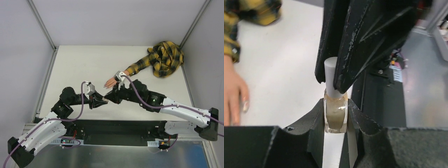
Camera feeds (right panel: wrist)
Query: quick check: the cap at (331, 74) or the spot at (388, 104) closer to cam?
Result: The nearer one is the cap at (331, 74).
Query: What's the camera depth reading for the small beige nail polish bottle at (336, 117)? Measure in meters.
Result: I'd say 0.120 m.
Query: Give me the depth of the spot at (251, 4). Measure in meters.
Result: It's about 0.480 m away.
Query: Is the spot at (394, 29) or the spot at (283, 21) the nearer one?
Result: I'd say the spot at (394, 29).
